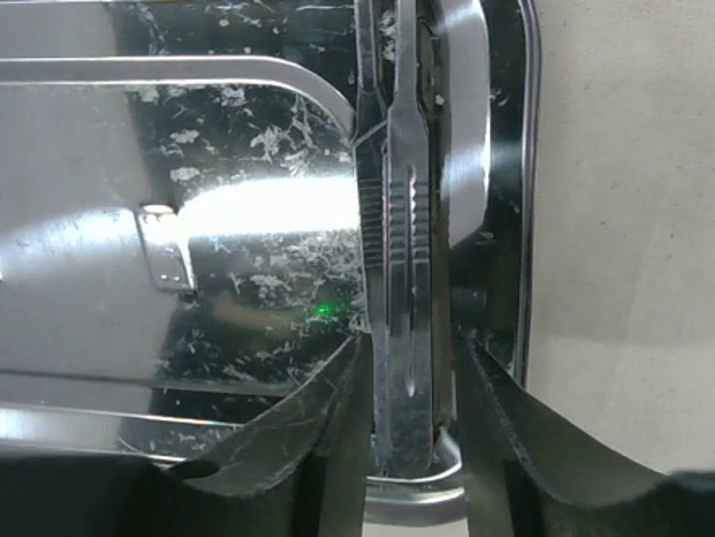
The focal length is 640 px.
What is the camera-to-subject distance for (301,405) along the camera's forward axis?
0.102 meters

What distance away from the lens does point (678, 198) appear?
0.134 m

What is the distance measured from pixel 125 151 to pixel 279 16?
52 mm

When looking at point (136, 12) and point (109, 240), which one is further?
point (109, 240)

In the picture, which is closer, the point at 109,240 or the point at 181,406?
the point at 109,240

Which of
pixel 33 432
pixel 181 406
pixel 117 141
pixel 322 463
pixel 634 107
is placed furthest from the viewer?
pixel 33 432

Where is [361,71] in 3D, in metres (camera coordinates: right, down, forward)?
(0.001, -0.040, 0.132)

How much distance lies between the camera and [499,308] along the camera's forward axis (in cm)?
14.9

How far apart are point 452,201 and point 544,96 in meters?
0.029

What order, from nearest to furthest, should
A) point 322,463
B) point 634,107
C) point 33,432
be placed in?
point 322,463 → point 634,107 → point 33,432

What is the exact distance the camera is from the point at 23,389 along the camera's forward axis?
0.690ft

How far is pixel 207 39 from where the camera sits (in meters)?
0.144

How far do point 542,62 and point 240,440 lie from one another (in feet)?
0.307

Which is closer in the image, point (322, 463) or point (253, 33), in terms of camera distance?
point (322, 463)

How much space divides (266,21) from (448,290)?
7.2 cm

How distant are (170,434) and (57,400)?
0.124 ft

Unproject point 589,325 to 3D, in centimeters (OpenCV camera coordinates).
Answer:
(5.8, 1.4, 15.4)

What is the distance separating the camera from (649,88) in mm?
126

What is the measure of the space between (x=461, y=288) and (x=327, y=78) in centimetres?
5.6

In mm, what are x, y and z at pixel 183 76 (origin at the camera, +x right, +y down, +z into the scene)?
(-39, -43, 149)

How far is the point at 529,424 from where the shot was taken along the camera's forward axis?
0.090 metres

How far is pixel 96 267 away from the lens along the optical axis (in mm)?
180

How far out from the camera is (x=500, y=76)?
12.6cm
